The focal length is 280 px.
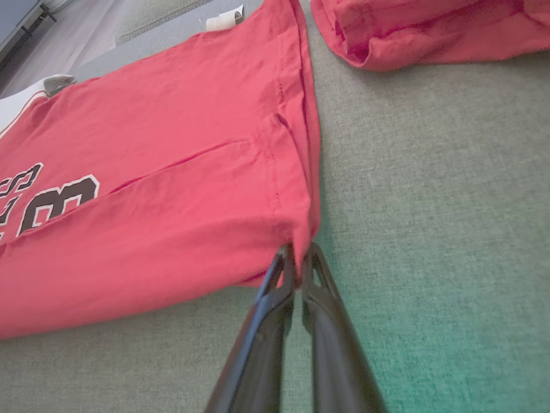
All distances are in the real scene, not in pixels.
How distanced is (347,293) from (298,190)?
0.049 m

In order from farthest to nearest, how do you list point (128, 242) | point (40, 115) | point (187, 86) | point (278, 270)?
point (40, 115) > point (187, 86) > point (128, 242) > point (278, 270)

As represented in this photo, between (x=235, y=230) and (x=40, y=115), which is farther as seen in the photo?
(x=40, y=115)

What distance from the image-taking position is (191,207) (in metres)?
0.154

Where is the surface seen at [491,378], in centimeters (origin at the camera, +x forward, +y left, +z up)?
(8.6, -7.5, -5.9)

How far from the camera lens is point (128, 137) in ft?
0.687

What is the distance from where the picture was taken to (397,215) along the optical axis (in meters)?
0.122

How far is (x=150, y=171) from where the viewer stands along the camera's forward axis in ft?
0.579

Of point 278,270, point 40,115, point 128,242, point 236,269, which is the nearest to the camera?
point 278,270

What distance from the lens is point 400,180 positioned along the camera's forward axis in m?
0.129

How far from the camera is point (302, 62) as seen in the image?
186 millimetres

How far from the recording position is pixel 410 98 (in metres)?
0.148

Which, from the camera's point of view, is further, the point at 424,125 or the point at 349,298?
the point at 424,125

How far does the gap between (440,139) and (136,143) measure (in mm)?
188

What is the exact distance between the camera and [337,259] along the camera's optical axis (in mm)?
122

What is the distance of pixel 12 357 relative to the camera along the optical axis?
0.167 m

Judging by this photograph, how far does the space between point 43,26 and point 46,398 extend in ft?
11.333

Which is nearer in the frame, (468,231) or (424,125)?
(468,231)

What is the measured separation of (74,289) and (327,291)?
14.1cm

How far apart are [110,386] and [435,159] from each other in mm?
192

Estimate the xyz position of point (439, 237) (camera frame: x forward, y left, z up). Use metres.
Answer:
(0.112, -0.068, -0.013)

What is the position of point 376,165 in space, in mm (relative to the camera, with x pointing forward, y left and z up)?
(136, -50, 20)

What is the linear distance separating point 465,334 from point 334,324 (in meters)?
0.065
